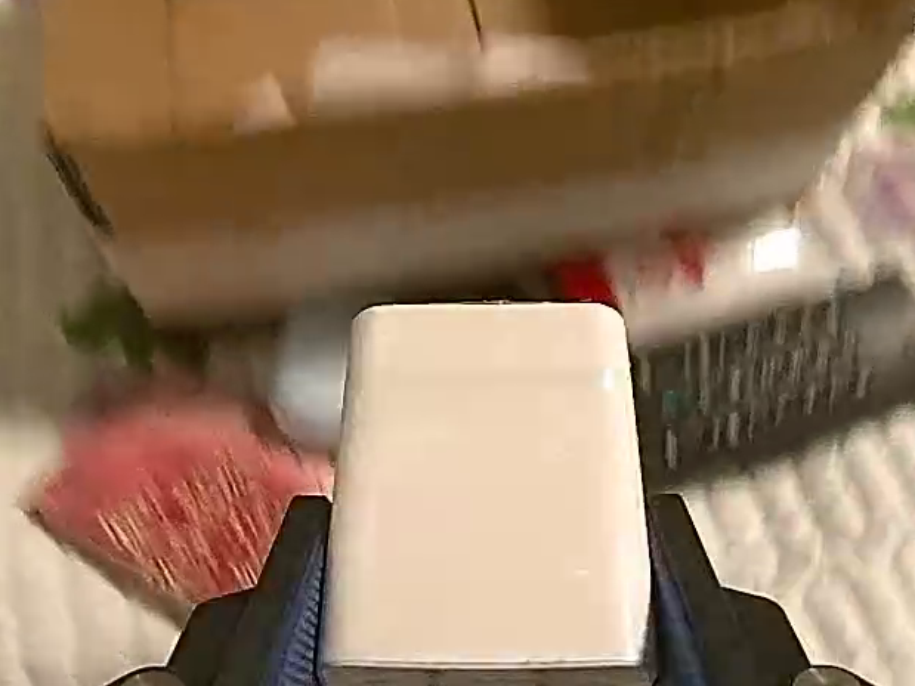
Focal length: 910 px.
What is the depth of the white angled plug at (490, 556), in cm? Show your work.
True size ≈ 3.6 cm
Endpoints: (330, 551), (647, 561)
Size in pixels = √((647 − 330)² + (561 − 551)²) = 317 px
Depth = focal length × true size ÷ size in pixels = 910 × 3.6 ÷ 317 = 10.3 cm
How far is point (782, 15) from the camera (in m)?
0.280
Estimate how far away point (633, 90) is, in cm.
20.0
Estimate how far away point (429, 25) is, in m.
0.337
